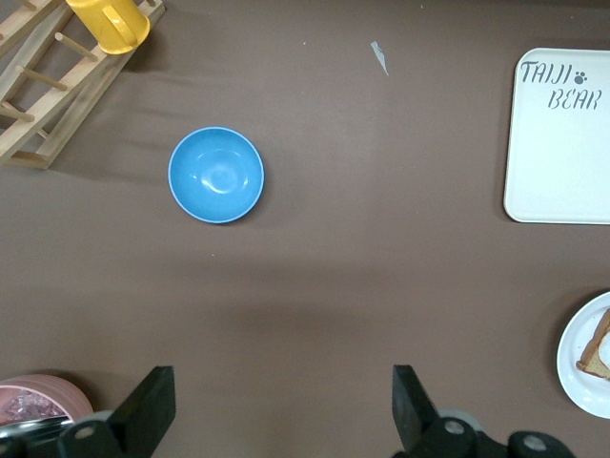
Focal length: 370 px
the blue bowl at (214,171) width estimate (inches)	5.3
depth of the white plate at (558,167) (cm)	57.9
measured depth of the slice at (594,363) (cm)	59.5
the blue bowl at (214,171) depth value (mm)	555
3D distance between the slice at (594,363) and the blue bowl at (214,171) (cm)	67.9
